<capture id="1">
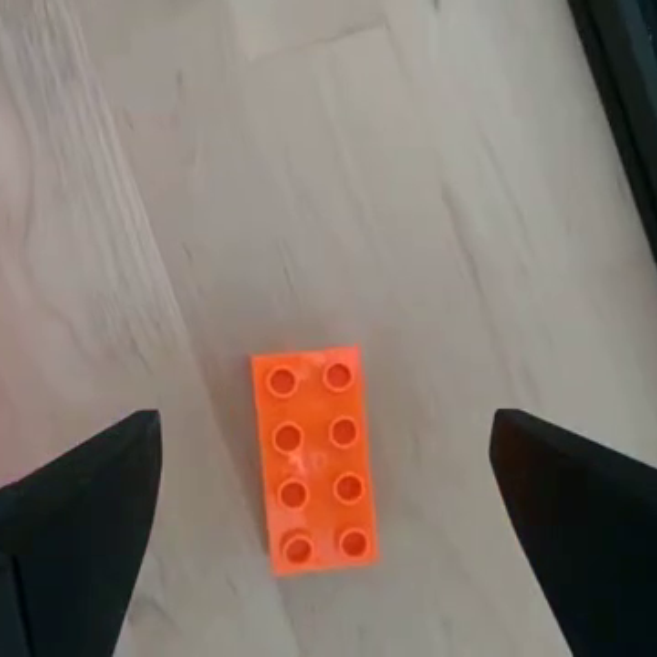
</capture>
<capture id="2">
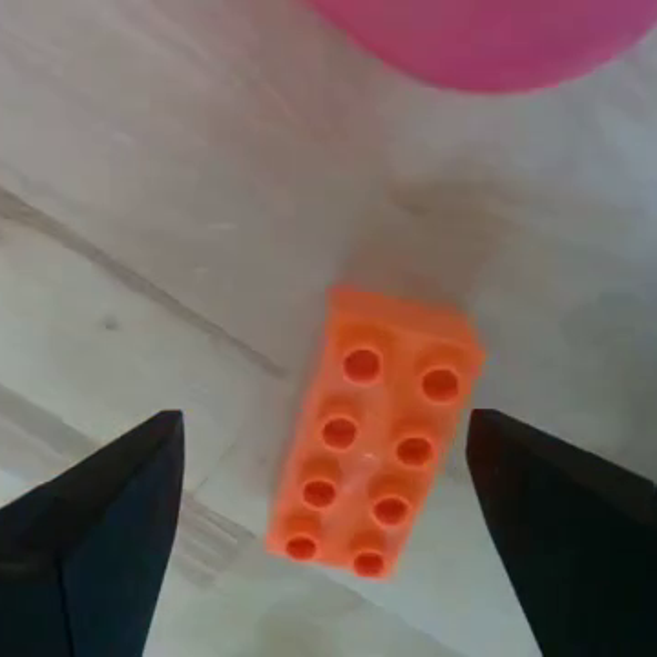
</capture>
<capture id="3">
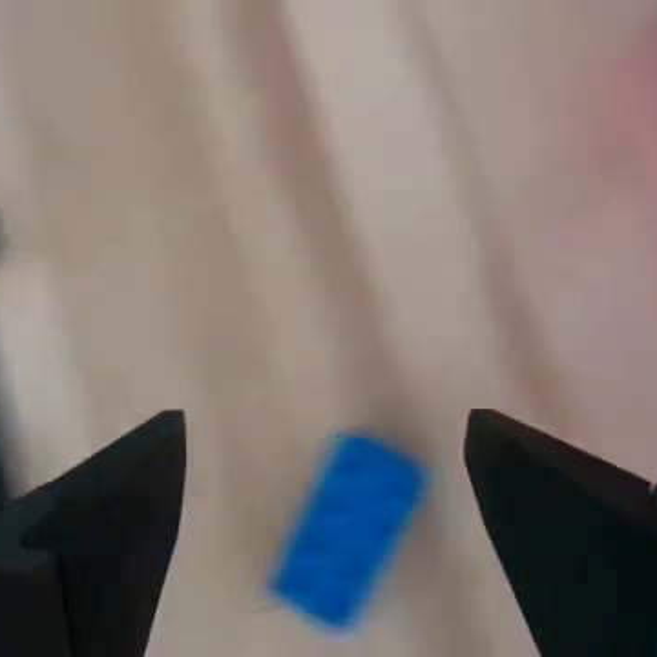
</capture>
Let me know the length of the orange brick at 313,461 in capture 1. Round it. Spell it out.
six centimetres
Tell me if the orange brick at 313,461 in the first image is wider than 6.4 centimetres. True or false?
false
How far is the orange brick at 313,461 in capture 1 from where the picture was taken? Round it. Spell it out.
sixteen centimetres
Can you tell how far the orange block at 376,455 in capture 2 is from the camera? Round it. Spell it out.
thirteen centimetres
